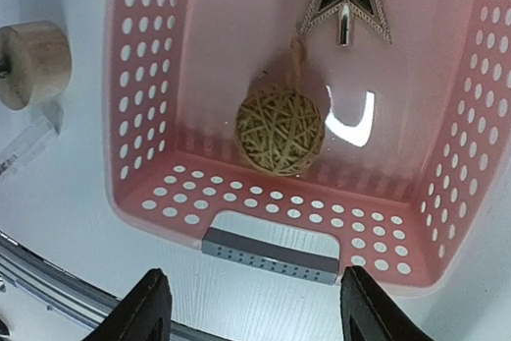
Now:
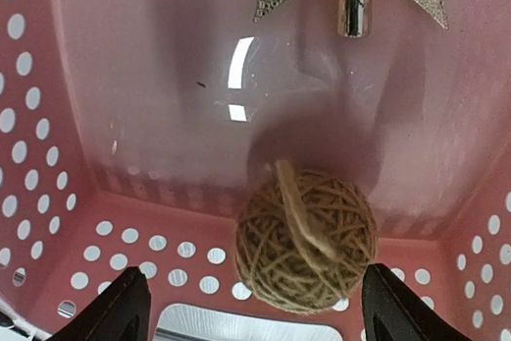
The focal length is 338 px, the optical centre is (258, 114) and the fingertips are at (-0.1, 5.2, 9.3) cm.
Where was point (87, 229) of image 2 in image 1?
[167, 167]
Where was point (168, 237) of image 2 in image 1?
[224, 177]
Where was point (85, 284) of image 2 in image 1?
[164, 194]
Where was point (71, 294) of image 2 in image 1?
[153, 197]
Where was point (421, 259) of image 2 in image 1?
[396, 211]
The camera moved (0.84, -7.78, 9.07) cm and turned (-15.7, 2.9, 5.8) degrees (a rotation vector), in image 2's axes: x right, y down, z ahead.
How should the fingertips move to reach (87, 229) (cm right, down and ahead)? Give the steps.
Same point in image 1: (167, 167)
Lens distortion: too large to triangulate
Depth ≈ 14.9 cm
Right of the camera ≈ -8.6 cm
Down from the camera ≈ 5.8 cm
Offset = (right, down, depth) - fingertips = (-8.6, 5.8, 14.9) - (-0.1, 5.2, 9.3) = (-8.5, 0.6, 5.6) cm
If I closed now, would that point be between the fingertips? no
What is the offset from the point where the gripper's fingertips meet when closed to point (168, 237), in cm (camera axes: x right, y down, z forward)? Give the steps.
Same point in image 1: (224, 177)
Lens distortion: large, but it has little effect on this depth
With the camera's turn undone = (224, 177) rotated by (15.7, -2.9, -5.8) degrees = (209, 88)
Parallax in y = 88 - 237 = -149 px
Pixels from centre = 88 - 114 = -26 px
Depth = (focal length * move down - pixels from centre * move ahead) / parallax = (338 * (-7.78) - (-26) * 9.07) / (-149) = (-2629.64 - (-235.82)) / (-149) = -2393.82 / (-149) = 16.1 cm
Right of the camera ≈ -4.6 cm
Down from the camera ≈ 6.2 cm
Offset = (right, down, depth) - fingertips = (-4.6, 6.2, 16.1) - (-0.1, 5.2, 9.3) = (-4.5, 1.0, 6.8) cm
If I closed now, would that point be between the fingertips? no
